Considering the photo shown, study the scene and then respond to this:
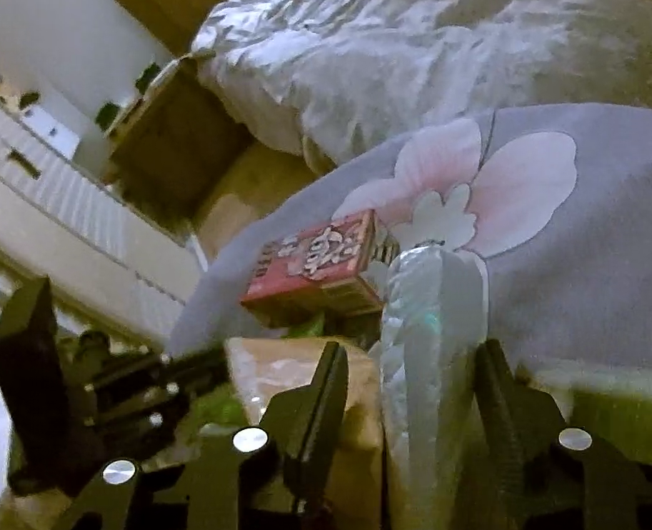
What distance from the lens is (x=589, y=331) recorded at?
149 millimetres

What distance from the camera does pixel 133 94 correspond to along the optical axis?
202.8cm

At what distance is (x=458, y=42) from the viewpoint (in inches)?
18.18

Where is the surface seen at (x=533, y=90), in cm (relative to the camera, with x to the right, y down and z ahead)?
(17.8, -15.6, 33.7)

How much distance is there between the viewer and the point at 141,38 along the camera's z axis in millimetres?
1912

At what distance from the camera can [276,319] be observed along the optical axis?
262 mm

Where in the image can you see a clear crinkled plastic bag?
(430, 346)

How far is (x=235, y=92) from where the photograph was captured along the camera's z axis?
1.446 m

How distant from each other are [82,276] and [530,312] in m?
0.995

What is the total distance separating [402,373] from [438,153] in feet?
0.613

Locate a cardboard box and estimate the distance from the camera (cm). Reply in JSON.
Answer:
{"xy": [316, 266], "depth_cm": 23.3}

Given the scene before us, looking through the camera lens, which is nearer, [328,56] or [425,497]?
[425,497]

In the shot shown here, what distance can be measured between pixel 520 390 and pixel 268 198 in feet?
5.110

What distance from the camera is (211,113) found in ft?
6.134

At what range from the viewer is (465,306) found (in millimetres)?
121

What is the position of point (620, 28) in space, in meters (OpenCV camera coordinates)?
(0.284, -0.240, 0.322)

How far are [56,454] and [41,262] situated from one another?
0.773 meters

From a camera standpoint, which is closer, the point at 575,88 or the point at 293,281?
the point at 293,281

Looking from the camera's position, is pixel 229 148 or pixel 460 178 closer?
pixel 460 178
